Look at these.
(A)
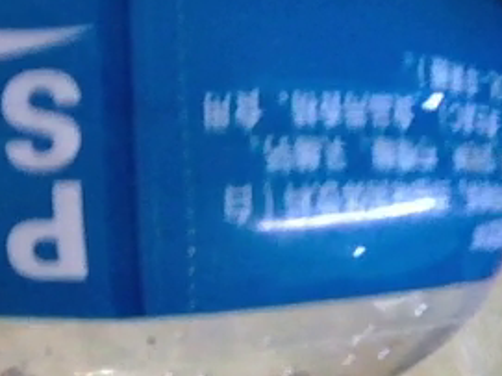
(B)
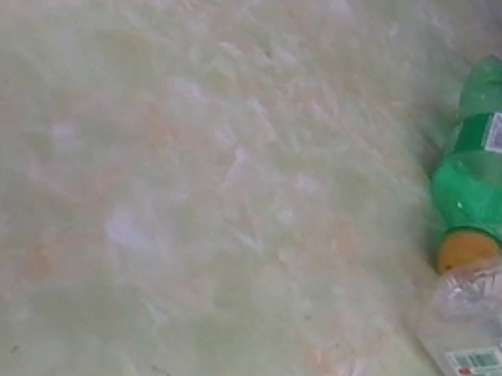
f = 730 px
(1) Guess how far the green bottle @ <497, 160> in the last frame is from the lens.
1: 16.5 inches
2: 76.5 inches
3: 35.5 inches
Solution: 1: 16.5 inches
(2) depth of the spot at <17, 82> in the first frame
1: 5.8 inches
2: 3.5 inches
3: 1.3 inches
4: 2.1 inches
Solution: 4: 2.1 inches
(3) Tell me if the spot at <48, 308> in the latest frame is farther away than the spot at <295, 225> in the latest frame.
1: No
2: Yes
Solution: 1: No
